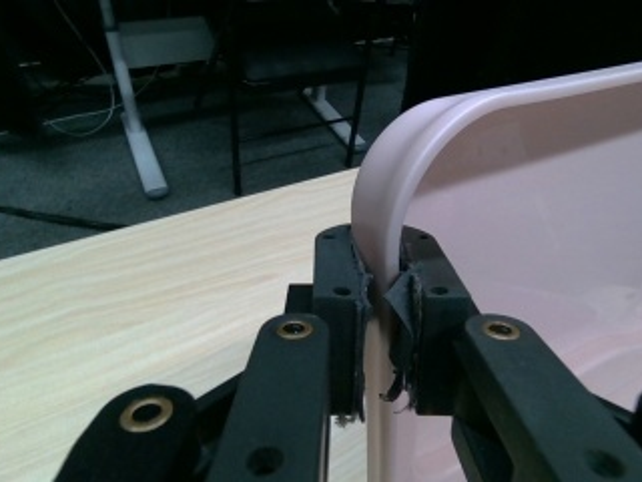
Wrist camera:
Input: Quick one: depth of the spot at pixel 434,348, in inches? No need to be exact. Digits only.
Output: 3
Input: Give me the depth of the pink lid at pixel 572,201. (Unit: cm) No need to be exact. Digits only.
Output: 17
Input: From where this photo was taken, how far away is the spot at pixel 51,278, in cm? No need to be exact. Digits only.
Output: 38
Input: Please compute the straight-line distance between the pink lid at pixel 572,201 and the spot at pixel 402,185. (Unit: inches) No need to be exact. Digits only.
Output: 5
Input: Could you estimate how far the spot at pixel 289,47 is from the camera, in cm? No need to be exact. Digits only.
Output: 129
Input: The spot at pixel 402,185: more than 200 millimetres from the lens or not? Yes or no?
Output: No.
